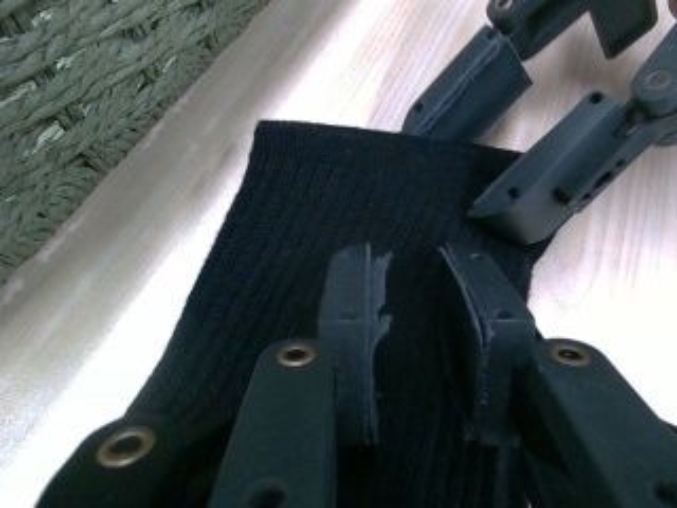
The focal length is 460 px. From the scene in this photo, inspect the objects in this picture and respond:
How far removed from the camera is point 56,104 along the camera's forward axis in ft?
0.328

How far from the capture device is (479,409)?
0.071 m

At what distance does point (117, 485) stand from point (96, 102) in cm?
9.1

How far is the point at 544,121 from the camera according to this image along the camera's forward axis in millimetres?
165

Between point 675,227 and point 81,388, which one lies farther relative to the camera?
point 675,227

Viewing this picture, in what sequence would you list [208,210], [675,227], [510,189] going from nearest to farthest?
[510,189], [208,210], [675,227]

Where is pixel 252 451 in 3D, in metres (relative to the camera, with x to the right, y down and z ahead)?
(-0.009, 0.022, 0.051)

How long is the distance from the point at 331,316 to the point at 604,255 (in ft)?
0.360

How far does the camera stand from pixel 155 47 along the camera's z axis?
122 millimetres

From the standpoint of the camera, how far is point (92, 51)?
103 mm

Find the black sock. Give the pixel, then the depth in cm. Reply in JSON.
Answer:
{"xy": [339, 212], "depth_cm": 10.3}

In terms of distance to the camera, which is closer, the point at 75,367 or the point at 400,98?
the point at 75,367

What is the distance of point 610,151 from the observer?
3.84 inches

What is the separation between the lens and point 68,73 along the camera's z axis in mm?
99

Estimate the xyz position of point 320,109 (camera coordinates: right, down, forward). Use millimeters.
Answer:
(-6, -47, 149)

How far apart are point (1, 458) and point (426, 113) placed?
0.135 meters

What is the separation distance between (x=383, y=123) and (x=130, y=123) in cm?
7.6

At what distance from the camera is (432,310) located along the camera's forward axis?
0.095 m
